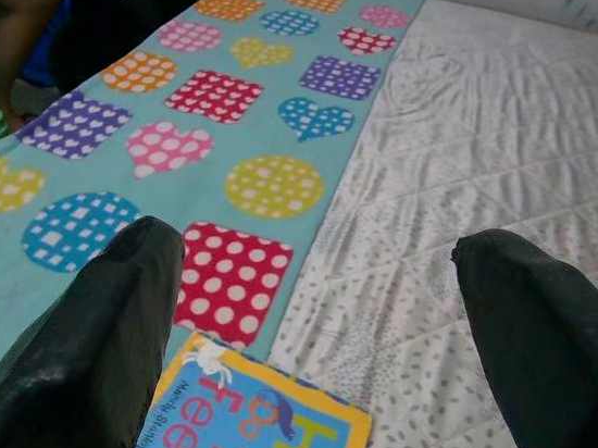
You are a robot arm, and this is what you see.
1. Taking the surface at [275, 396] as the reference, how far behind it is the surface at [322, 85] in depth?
0.421 meters
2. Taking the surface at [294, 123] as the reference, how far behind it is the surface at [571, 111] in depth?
0.128 meters
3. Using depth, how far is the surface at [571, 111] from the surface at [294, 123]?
0.544 meters
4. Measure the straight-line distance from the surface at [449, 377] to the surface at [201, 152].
0.441 meters
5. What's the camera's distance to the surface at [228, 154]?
0.647 meters
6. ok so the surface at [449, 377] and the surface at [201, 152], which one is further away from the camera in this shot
The surface at [201, 152]
